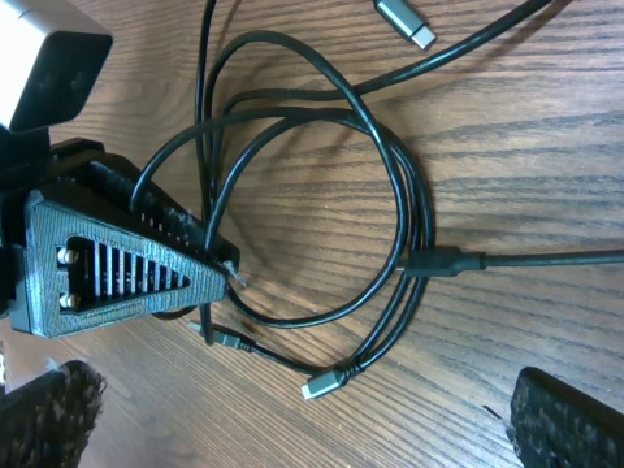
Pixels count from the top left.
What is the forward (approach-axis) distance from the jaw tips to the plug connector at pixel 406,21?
Roughly 127 mm ahead of the tips.
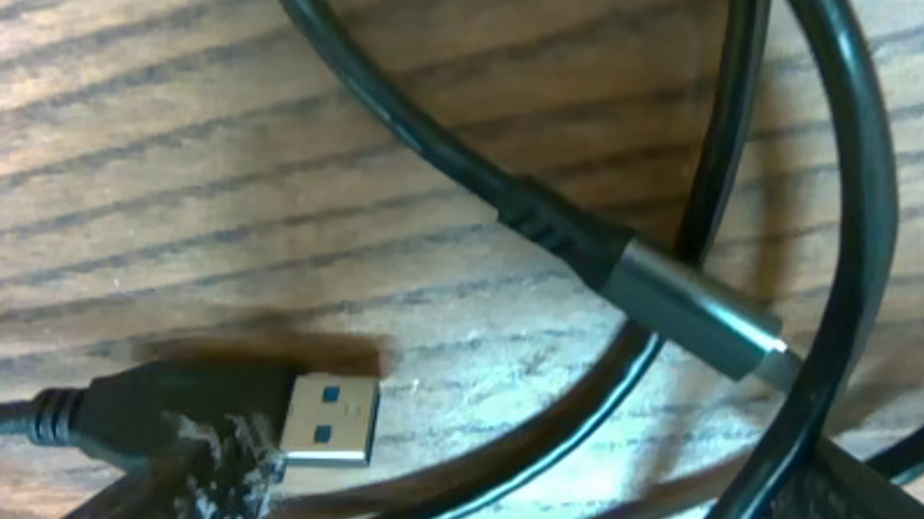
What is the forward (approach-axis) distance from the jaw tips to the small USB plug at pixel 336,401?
Roughly 13 mm ahead of the tips.
